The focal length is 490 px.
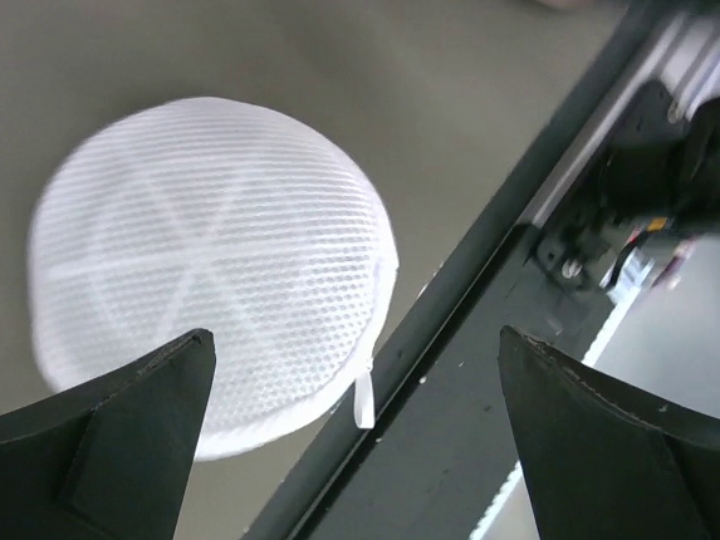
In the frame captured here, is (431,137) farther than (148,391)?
Yes

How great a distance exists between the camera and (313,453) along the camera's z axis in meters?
0.333

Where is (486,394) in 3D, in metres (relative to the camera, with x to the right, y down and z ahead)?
(0.097, 0.096, 0.377)

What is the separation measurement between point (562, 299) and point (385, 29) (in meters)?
0.246

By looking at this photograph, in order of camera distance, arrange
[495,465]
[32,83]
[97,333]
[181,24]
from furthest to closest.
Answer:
1. [495,465]
2. [181,24]
3. [32,83]
4. [97,333]

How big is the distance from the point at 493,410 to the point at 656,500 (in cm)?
32.3

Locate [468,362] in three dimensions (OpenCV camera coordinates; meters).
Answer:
(0.081, 0.070, 0.370)

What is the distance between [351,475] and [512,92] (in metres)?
0.306

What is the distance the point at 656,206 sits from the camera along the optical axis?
351 millimetres

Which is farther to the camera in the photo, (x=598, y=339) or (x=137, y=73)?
(x=598, y=339)

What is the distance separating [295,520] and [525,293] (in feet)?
0.781

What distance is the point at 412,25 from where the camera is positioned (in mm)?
338

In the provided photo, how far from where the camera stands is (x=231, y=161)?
21.7cm

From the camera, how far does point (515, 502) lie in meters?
0.397

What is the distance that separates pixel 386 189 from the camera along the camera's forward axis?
339 millimetres

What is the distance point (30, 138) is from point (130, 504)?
239 mm

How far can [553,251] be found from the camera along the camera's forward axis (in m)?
0.387

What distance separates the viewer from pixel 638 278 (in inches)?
17.11

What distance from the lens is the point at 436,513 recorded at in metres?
0.366

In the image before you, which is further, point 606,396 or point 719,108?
point 719,108

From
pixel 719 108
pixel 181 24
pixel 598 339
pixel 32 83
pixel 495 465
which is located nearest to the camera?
pixel 32 83

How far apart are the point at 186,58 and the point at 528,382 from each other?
26.4cm

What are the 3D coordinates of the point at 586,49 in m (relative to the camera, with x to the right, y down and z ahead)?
(0.182, -0.178, 0.398)
